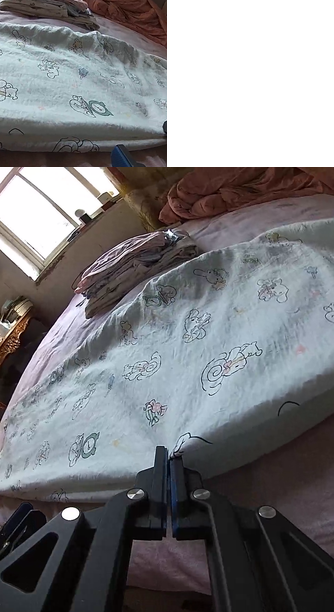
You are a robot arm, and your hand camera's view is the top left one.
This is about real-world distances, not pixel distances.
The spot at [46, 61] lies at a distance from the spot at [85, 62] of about 7cm.
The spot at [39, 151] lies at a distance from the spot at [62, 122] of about 3cm.
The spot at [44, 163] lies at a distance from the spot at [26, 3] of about 52cm.
